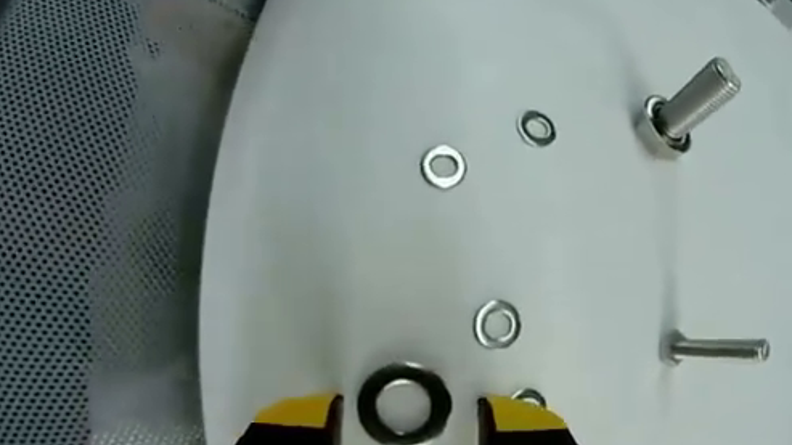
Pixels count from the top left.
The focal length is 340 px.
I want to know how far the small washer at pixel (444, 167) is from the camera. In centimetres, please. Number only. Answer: 14.0
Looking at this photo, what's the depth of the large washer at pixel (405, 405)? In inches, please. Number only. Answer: 4.8
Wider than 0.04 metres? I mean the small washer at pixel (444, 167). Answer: no
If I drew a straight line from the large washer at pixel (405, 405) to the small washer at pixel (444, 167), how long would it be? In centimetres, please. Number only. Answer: 9.8
